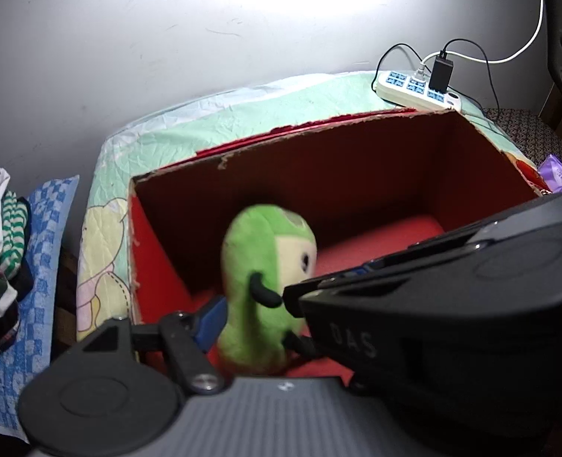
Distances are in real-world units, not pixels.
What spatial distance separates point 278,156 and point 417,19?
583 mm

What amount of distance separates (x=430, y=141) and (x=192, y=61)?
0.41 m

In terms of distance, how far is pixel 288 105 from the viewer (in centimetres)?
45.0

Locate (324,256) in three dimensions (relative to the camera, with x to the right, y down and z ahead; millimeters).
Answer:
(44, 28, 276)

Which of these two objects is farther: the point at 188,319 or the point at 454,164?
the point at 454,164

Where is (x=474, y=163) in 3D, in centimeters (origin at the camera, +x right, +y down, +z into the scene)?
(18.8, -6.5, 21.7)

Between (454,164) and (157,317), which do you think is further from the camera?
(454,164)

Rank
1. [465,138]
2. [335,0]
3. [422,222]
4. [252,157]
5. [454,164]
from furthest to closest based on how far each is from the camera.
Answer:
[335,0], [422,222], [454,164], [465,138], [252,157]

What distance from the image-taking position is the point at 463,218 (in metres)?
0.26

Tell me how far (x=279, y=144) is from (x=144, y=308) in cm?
13.8

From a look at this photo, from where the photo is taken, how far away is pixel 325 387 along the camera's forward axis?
0.193 feet

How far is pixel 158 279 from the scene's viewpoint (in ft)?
0.55

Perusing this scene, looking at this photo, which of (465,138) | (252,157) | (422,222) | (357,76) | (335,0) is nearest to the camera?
(252,157)

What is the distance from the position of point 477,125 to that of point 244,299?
55.2 centimetres

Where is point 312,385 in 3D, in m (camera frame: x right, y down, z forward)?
(0.007, 0.038, 0.060)

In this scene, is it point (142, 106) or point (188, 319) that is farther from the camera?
point (142, 106)

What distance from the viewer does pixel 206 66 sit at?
1.409ft

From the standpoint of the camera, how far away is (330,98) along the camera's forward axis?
45.9cm

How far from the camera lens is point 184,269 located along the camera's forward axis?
0.810ft

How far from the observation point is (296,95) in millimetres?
467

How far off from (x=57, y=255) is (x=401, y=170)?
49.2 cm

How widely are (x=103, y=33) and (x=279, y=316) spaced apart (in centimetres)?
50.1

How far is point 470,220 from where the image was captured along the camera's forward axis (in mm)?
246
